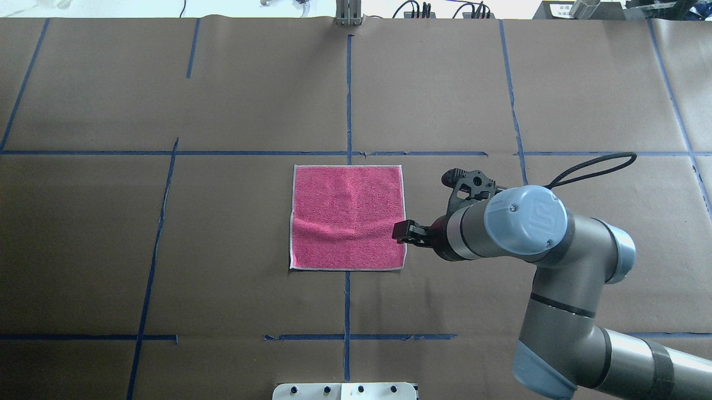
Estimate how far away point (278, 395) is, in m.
0.70
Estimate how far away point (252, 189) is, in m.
0.86
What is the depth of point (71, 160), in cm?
89.0
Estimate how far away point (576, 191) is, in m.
0.87
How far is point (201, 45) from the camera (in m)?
0.99
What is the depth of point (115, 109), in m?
0.93
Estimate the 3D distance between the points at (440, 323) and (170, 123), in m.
0.76
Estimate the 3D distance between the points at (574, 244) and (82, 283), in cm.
88.7
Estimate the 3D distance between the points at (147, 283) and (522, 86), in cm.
97.2
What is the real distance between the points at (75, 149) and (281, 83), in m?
0.50
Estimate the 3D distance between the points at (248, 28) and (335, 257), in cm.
65.8
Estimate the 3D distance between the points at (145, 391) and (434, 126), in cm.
80.9
